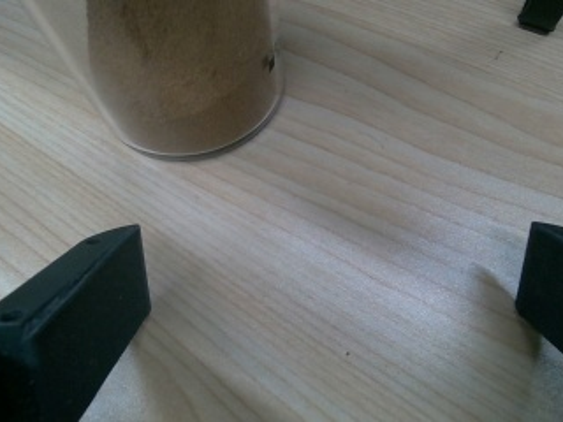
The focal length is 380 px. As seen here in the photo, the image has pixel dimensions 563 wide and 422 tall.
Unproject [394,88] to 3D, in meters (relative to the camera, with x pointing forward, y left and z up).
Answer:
(0.128, -0.039, 0.041)

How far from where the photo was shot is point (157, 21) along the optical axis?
0.08 metres

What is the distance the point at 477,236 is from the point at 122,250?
3.51 inches

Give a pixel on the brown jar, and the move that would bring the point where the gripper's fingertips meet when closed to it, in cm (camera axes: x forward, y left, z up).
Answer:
(187, 71), offset (-2.2, 3.5, 3.9)

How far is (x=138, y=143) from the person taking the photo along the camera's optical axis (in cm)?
11.5

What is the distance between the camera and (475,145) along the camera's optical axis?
0.382 ft

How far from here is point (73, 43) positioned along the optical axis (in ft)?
0.27

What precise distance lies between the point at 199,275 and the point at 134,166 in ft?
0.14

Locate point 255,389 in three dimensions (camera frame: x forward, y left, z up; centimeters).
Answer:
(8.9, 0.6, -4.2)

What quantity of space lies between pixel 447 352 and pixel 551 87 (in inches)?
3.88

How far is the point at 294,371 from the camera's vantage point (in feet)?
0.30

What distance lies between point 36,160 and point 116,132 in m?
0.03

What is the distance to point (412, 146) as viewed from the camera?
4.62 inches

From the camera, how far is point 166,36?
81mm

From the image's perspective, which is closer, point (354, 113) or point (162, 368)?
point (162, 368)

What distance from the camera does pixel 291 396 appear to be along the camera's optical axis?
0.09 m

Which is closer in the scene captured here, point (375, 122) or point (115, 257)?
point (115, 257)

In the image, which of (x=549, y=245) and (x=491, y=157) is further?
(x=491, y=157)
